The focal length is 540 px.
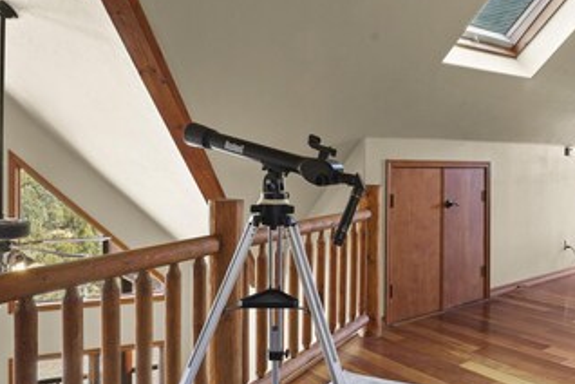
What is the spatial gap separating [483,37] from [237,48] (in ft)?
6.13

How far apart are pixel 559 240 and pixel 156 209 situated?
3.72 metres

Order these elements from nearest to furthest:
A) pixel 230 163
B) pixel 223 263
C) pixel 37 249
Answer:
pixel 223 263
pixel 37 249
pixel 230 163

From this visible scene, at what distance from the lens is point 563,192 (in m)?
4.84

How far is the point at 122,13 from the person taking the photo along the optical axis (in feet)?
7.83

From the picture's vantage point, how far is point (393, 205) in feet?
11.8

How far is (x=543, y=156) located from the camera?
15.2 ft

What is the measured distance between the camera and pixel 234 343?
2189 millimetres

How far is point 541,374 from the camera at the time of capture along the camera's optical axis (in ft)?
8.66

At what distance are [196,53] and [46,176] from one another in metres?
2.90

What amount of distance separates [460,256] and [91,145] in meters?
2.95

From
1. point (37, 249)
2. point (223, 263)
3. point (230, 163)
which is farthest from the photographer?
point (230, 163)

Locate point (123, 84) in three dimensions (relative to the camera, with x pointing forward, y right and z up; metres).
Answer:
(3.09, -0.84, 0.59)

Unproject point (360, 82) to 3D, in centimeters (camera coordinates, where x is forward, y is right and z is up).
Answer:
(302, 43, 63)

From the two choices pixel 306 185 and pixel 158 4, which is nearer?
pixel 158 4

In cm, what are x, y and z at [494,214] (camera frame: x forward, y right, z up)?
(425, 173, -19)

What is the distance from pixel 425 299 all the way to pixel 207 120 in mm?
2002

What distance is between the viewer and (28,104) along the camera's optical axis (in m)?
4.67

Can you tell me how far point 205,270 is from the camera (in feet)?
6.93

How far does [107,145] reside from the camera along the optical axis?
4222 millimetres

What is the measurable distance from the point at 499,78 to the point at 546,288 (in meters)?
2.04

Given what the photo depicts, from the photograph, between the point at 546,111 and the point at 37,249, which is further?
the point at 546,111

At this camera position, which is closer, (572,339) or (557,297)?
(572,339)
